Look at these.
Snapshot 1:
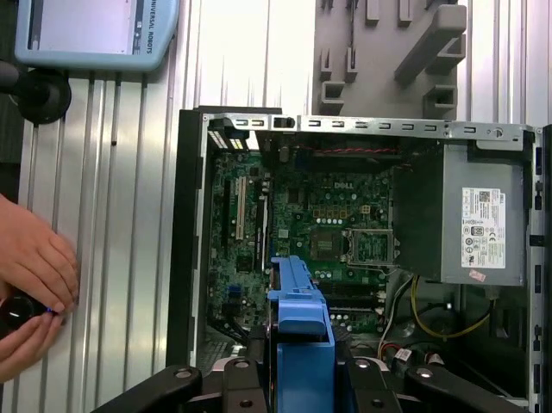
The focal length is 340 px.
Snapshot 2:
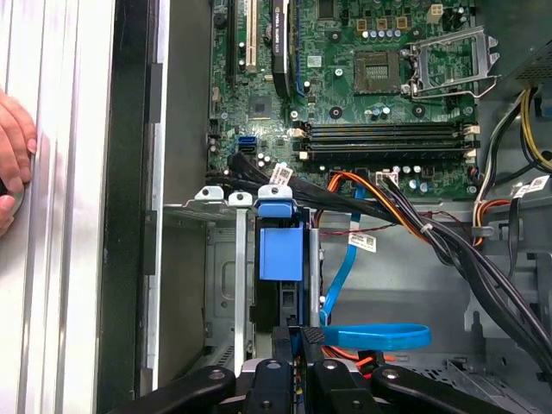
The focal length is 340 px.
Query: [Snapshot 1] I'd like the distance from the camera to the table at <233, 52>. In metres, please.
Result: 0.506
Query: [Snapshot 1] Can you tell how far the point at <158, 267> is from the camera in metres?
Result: 0.494
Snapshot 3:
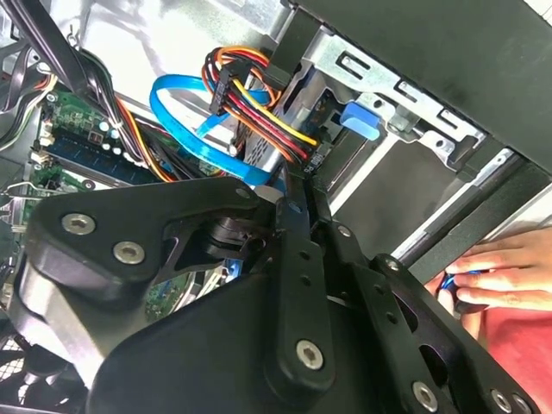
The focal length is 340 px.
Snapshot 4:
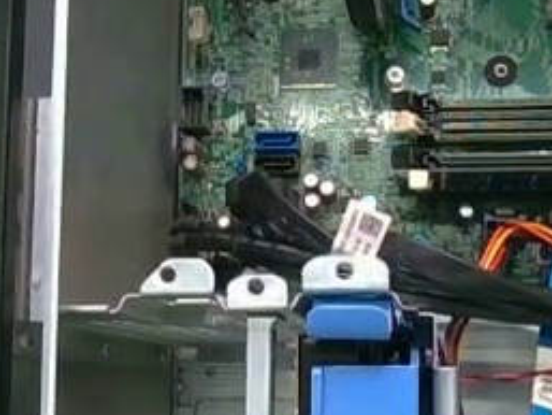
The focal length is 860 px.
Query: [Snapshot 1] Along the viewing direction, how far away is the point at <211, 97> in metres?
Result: 0.504
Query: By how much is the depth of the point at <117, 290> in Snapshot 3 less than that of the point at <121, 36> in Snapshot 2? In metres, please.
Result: 0.107
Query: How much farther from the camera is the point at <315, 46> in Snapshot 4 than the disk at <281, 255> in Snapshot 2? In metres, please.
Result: 0.162
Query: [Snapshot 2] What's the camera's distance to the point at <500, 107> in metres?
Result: 0.317
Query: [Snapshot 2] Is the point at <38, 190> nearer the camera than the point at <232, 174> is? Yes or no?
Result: no
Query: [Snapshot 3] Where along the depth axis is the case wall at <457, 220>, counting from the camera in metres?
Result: 0.161
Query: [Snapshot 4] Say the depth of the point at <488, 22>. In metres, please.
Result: 0.326
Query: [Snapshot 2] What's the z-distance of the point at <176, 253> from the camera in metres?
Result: 0.252
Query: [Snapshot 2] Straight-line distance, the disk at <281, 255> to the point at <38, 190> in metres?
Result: 0.325
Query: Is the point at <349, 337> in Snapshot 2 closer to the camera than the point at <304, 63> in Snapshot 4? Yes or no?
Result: yes
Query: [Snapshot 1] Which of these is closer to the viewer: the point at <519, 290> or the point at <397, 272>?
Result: point at <519, 290>
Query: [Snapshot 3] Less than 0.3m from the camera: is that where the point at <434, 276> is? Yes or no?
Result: yes
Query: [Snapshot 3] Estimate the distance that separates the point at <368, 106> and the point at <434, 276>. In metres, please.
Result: 0.101
